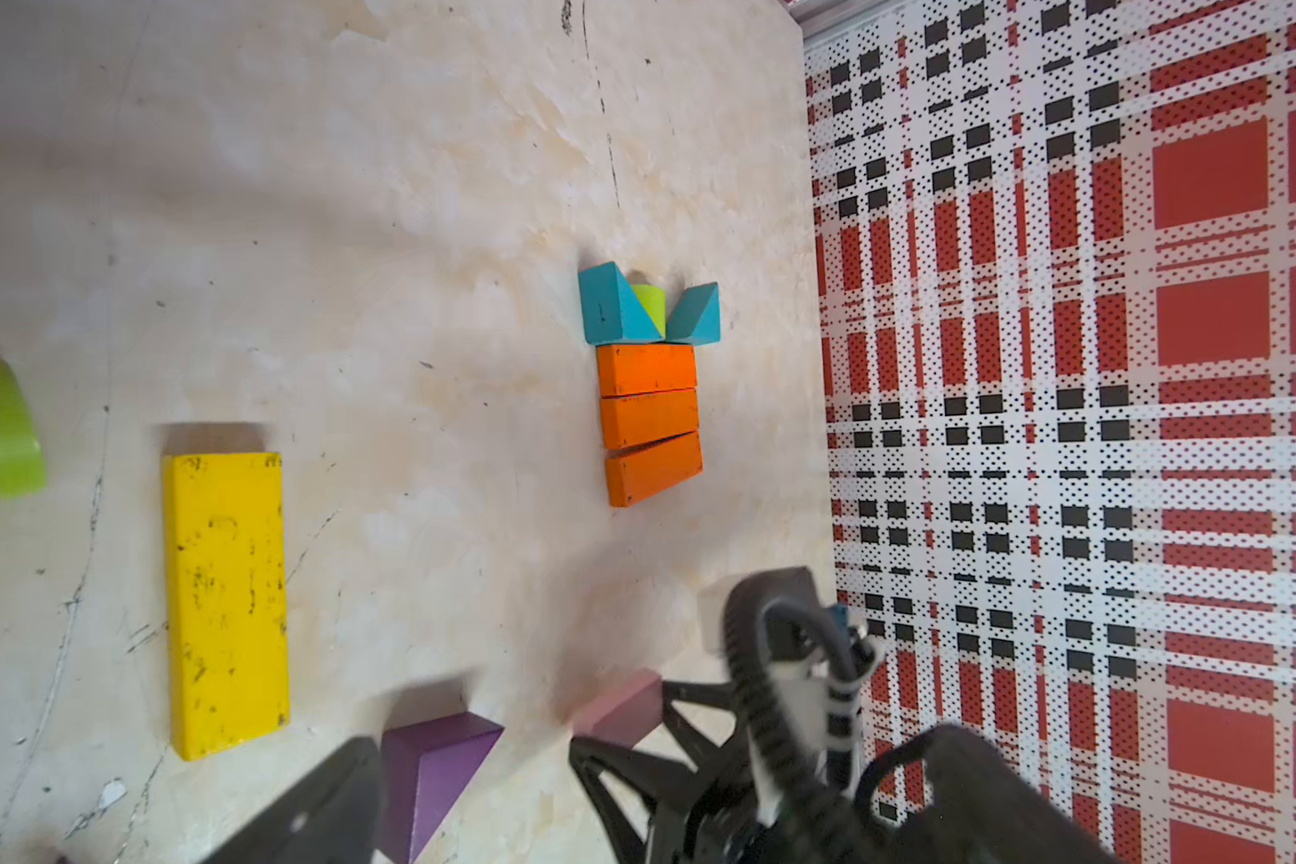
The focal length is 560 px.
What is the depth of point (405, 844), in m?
0.214
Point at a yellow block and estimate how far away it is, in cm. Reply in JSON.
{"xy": [221, 490], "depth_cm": 17.9}
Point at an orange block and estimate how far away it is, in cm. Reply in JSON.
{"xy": [660, 465], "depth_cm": 36.6}
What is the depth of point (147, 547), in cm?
17.6
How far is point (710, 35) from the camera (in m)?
0.456
